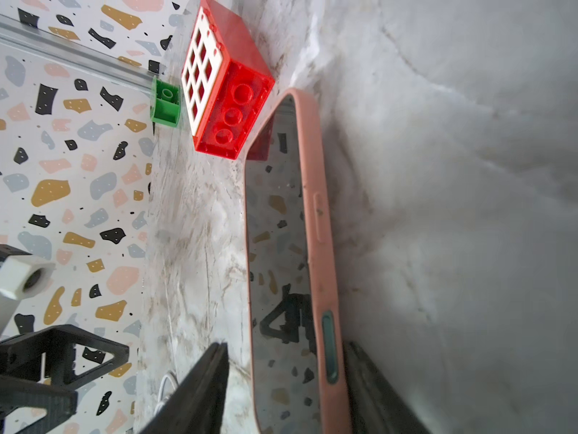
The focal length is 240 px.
Input: Depth-wise, which is further back, the spot at pixel (315, 285) or the spot at pixel (25, 82)?
Output: the spot at pixel (25, 82)
Input: Depth-wise, which is further back, the spot at pixel (49, 305) or the spot at pixel (458, 259)?
Output: the spot at pixel (49, 305)
Input: Depth-wise, which is further back, the spot at pixel (114, 409) or the spot at pixel (413, 338)?
Output: the spot at pixel (114, 409)
Input: How far back from the lens is the spot at pixel (315, 223)?
Output: roughly 8.7 cm
